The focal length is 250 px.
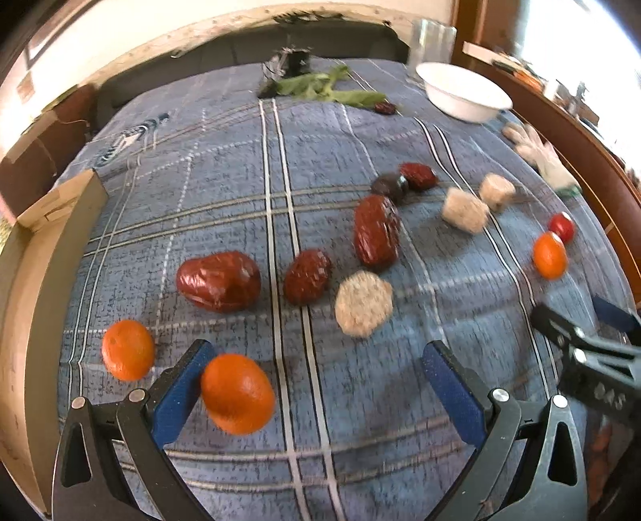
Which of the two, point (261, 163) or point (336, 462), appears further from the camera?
point (261, 163)

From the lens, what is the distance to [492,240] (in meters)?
0.15

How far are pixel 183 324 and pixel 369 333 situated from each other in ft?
0.32

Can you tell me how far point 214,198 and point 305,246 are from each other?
83 millimetres

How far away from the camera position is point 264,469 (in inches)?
3.16

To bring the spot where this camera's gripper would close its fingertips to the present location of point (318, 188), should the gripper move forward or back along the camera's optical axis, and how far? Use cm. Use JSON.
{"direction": "forward", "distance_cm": 3.8}

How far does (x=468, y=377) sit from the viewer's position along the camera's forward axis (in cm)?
7.0

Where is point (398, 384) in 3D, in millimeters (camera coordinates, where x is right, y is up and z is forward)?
(37, -53, 102)

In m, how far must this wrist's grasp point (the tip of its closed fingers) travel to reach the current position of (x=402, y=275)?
0.06

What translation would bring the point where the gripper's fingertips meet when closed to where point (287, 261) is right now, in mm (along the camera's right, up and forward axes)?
(-18, 40, 8)

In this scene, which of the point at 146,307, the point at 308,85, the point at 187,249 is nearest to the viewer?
the point at 146,307

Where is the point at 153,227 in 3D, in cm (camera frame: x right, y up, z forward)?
(-12.5, 3.2, 15.4)

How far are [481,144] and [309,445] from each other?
0.34 meters

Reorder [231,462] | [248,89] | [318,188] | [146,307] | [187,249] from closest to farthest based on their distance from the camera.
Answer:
[231,462]
[146,307]
[187,249]
[318,188]
[248,89]

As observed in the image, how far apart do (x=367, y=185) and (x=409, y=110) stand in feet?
0.62

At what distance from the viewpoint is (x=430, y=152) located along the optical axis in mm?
196

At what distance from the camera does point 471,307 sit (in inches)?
4.75

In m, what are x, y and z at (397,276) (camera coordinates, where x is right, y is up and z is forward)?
(0.043, -0.004, 0.132)

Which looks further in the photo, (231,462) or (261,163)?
(261,163)

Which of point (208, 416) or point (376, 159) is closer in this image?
point (208, 416)

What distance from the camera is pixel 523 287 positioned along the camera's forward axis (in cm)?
12.7

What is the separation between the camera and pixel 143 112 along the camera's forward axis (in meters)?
0.32

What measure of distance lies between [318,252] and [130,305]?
0.12 m

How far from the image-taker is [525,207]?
6.62 inches

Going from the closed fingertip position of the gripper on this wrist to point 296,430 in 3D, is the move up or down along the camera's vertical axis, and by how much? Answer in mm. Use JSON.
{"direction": "down", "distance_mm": 36}

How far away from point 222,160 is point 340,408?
0.20m

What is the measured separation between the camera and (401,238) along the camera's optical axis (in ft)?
0.48
